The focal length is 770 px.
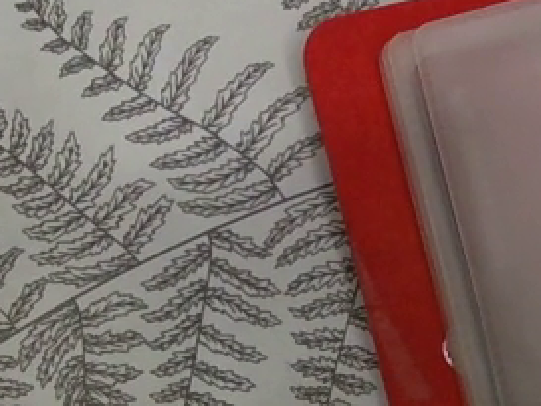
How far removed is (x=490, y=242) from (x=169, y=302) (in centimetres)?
5.1

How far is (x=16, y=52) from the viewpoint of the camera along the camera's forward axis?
0.123m

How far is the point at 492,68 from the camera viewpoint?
0.120 metres

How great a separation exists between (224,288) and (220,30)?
0.041 meters

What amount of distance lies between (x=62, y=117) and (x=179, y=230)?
1.03 inches

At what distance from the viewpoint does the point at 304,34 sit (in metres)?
0.125

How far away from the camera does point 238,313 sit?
0.393 ft

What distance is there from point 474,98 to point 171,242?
5.2 centimetres

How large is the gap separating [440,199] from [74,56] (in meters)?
0.062

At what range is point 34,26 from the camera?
12.3 cm

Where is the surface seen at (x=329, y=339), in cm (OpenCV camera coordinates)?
(0.9, 2.1, 12.0)

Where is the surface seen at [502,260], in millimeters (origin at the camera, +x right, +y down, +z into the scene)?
(36, 9, 122)

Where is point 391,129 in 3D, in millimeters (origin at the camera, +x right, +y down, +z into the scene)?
(19, -11, 120)

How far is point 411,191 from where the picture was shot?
4.67 inches

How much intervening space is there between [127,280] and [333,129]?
0.040 metres

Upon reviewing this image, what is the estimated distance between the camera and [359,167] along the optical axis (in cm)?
12.0

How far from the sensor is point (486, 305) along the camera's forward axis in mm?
121

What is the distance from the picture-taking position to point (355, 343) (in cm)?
12.0
